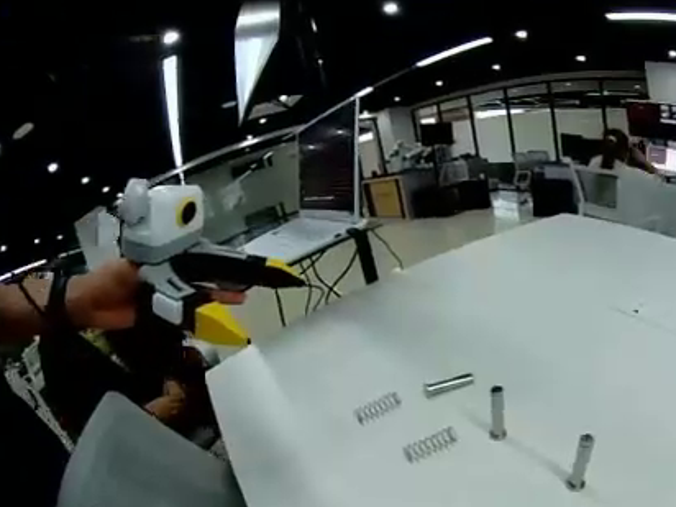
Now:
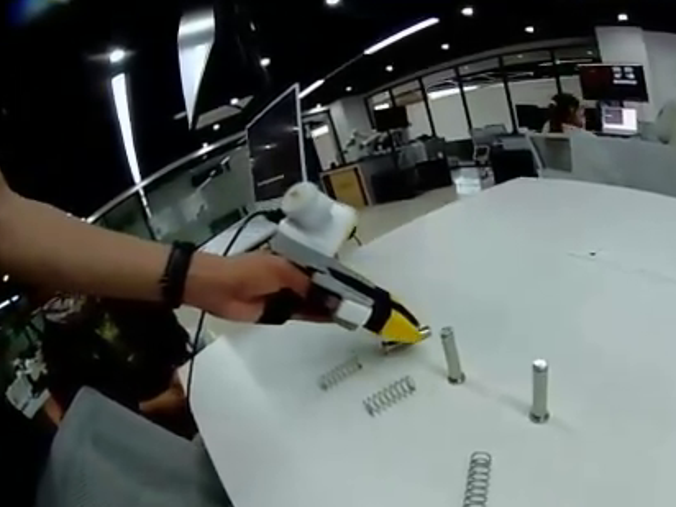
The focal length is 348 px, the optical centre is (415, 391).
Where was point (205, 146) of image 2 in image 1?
[250, 139]
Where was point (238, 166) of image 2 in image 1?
[280, 163]
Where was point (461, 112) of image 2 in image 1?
[506, 134]
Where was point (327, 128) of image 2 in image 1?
[372, 136]
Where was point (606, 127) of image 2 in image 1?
[649, 165]
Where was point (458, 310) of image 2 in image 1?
[501, 358]
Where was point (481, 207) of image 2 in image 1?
[525, 243]
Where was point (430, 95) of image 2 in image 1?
[477, 114]
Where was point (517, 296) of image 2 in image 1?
[561, 349]
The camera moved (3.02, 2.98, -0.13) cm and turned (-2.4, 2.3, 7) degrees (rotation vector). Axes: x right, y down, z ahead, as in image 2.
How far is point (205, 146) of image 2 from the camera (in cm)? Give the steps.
In image 1: (250, 139)
Lens distortion: too large to triangulate
Depth ≈ 391.9 cm
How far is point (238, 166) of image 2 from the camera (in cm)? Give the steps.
In image 1: (280, 163)
Lens distortion: too large to triangulate
Depth ≈ 428.7 cm
